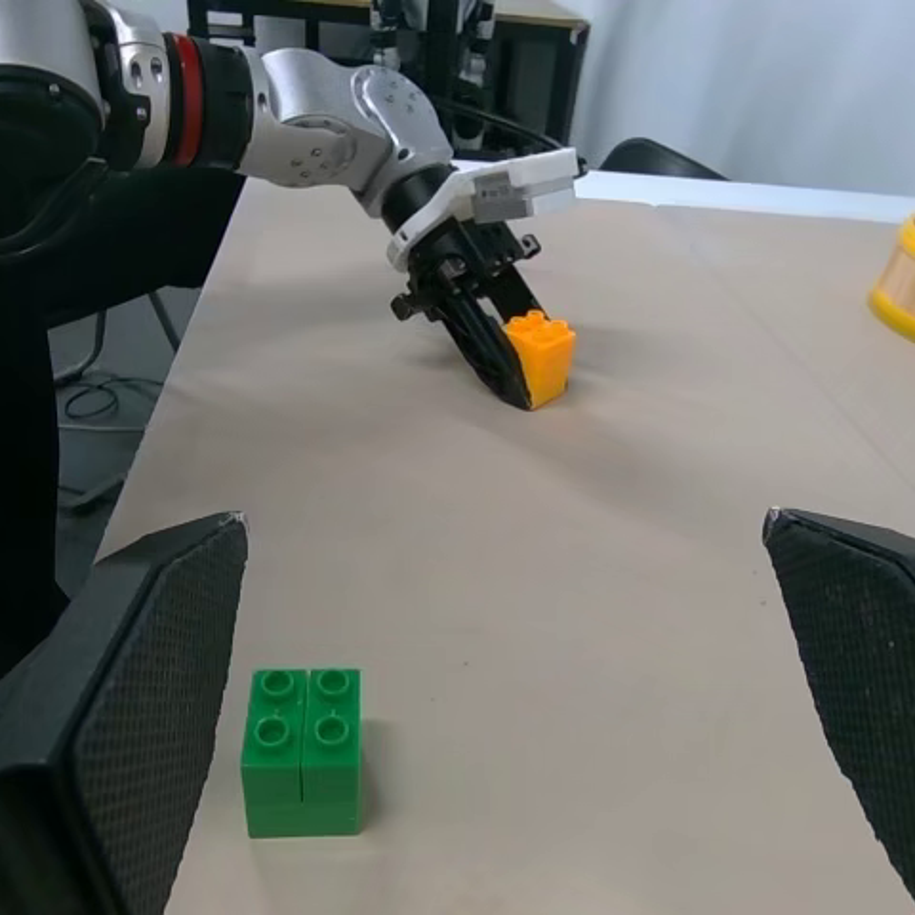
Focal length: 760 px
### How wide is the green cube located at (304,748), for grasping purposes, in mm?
29 mm

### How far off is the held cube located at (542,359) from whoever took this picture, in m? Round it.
0.39 m

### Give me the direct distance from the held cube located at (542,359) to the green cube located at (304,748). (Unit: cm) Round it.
25 cm

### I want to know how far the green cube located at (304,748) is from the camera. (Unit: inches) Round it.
7 in

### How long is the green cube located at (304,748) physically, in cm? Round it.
5 cm

